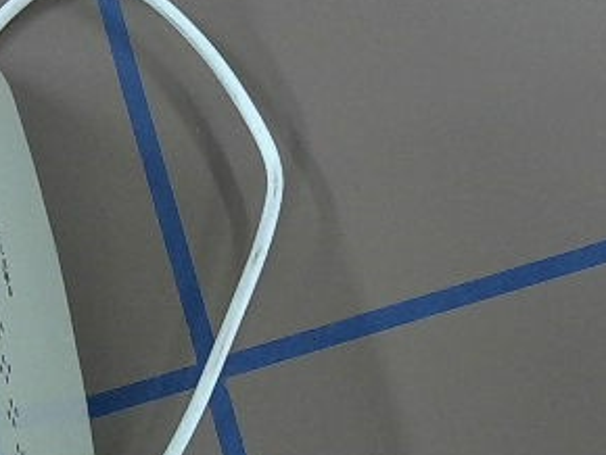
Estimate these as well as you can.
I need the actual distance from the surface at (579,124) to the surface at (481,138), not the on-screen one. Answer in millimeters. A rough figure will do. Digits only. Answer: 49
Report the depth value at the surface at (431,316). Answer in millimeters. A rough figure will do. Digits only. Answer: 462
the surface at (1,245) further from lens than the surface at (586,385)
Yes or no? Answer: no
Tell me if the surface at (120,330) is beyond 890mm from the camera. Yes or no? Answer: no
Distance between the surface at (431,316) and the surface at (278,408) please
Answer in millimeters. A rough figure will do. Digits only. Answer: 83
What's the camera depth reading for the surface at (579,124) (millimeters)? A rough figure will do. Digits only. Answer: 475
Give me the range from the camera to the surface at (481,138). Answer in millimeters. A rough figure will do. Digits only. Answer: 473
